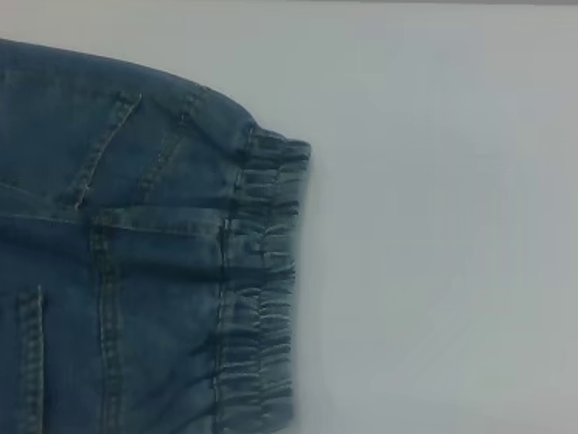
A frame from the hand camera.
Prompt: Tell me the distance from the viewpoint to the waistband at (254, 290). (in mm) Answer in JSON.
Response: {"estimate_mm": 534}

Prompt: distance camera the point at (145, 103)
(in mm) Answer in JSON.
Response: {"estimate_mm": 632}

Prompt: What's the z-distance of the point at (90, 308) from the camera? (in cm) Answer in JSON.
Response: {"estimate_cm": 52.8}

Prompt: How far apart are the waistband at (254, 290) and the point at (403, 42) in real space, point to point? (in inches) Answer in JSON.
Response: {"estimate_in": 9.9}

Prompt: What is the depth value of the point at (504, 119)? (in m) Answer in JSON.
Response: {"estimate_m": 0.633}

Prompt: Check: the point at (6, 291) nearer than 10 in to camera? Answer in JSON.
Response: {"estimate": false}

